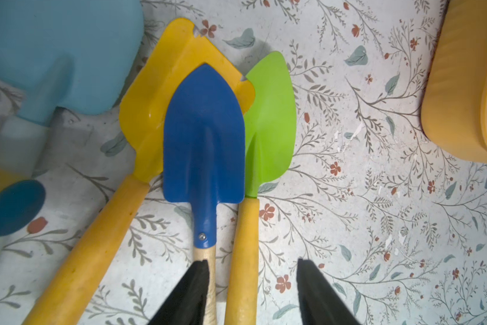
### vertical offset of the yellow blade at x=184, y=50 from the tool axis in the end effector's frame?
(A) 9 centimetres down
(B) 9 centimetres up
B

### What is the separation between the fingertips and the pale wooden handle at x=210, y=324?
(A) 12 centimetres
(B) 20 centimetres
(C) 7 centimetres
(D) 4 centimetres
A

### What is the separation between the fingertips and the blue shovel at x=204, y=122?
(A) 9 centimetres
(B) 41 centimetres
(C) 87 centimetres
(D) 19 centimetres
A

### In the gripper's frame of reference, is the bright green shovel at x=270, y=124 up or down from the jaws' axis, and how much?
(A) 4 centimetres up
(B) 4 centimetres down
A

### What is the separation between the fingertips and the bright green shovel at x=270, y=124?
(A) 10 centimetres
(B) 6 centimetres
A

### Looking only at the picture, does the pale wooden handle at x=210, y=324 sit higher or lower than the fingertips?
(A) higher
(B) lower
B

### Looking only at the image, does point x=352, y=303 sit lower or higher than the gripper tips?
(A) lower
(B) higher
A

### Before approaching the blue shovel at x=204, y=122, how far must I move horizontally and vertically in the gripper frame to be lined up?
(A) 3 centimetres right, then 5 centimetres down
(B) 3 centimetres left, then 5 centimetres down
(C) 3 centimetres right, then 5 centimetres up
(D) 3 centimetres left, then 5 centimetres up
D

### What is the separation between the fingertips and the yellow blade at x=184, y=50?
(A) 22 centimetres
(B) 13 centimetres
B

